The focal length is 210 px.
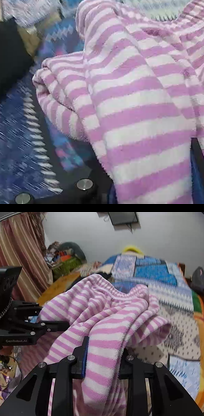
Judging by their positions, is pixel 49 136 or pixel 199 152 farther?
pixel 49 136

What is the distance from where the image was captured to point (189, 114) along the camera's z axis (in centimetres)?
11.2

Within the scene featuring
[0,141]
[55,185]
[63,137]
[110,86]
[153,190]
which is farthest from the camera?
[0,141]

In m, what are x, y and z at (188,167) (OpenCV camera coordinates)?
(0.041, 0.033, 0.093)

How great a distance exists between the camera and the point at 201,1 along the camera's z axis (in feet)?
0.565

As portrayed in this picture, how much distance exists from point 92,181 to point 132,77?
0.183 ft

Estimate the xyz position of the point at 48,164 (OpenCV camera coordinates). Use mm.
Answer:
(-64, 69, 229)

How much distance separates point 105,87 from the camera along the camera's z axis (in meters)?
0.110

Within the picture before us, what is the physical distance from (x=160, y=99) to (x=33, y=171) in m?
0.187

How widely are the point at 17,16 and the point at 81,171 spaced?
48.8 cm

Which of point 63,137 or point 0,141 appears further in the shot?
point 0,141

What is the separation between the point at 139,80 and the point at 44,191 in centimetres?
17.3

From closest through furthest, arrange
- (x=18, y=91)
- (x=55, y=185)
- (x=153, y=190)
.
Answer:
1. (x=153, y=190)
2. (x=55, y=185)
3. (x=18, y=91)

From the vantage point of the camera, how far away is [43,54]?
1.101ft

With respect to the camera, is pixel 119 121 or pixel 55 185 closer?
pixel 119 121

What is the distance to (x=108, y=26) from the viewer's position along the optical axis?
0.434 ft

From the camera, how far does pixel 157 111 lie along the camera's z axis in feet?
0.327

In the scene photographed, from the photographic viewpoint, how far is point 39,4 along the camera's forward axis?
0.540 m

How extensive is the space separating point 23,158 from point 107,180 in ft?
0.623

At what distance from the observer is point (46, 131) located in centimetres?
25.5

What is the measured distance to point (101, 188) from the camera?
83mm

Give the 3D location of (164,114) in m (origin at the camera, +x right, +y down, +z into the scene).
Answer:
(0.031, 0.006, 0.100)
